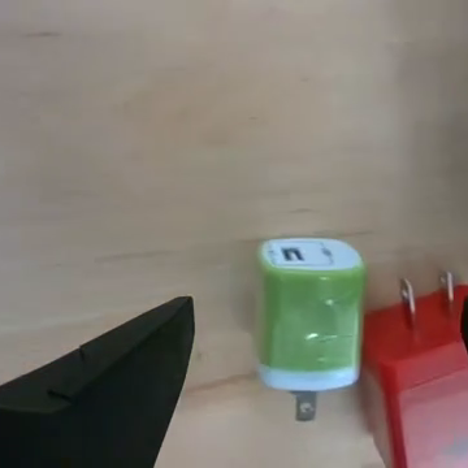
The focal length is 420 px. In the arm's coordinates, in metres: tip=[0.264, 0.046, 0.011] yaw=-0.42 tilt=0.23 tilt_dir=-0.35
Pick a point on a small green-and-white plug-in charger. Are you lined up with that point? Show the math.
Small green-and-white plug-in charger: at (311, 311)
Going straight down, the gripper lands at: (332, 311)
Gap right in the picture ~ -0.007 m
Gap up in the picture ~ 0.003 m
Picture right, in the arm's axes = (cos(yaw), sin(yaw)) = (cos(-0.42), sin(-0.42)) = (0.913, -0.408)
Picture up, in the arm's axes = (-sin(yaw), cos(yaw)) = (0.408, 0.913)
Move = gap right * picture right + gap up * picture up = -0.007 * (0.913, -0.408) + 0.003 * (0.408, 0.913) = (-0.005, 0.006) m
Goal = tip + move = (0.264, 0.046) + (-0.005, 0.006) = (0.259, 0.052) m
Distance to move = sqrt((-0.005)**2 + 0.006**2) = 0.008 m
Lined up (within 0.02 m)? 0.008 < 0.02, so yes
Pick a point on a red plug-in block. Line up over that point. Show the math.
Red plug-in block: at (434, 377)
Going straight down, the gripper lands at: (332, 311)
Gap right in the picture ~ 0.031 m
Gap up in the picture ~ -0.026 m
Picture right, in the arm's axes = (cos(yaw), sin(yaw)) = (cos(-0.42), sin(-0.42)) = (0.913, -0.408)
Picture up, in the arm's axes = (-sin(yaw), cos(yaw)) = (0.408, 0.913)
Move = gap right * picture right + gap up * picture up = 0.031 * (0.913, -0.408) + (-0.026) * (0.408, 0.913) = (0.018, -0.036) m
Goal = tip + move = (0.264, 0.046) + (0.018, -0.036) = (0.282, 0.010) m
Distance to move = sqrt(0.018**2 + (-0.036)**2) = 0.040 m
Lined up before the move (within 0.02 m)? 0.040 >= 0.02, so no
